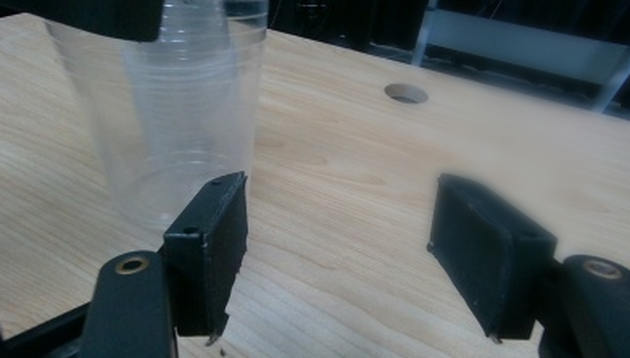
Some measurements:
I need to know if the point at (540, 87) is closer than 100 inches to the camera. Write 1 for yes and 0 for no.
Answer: 1
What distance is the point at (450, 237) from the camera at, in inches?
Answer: About 3.7 inches
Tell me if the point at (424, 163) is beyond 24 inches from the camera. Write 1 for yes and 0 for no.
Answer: 0
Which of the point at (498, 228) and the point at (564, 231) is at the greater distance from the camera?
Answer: The point at (564, 231)
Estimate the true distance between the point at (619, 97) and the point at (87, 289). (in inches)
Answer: About 91.6 inches
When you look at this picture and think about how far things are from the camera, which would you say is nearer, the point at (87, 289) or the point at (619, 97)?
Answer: The point at (87, 289)
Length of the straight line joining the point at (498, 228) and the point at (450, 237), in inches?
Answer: About 0.9 inches
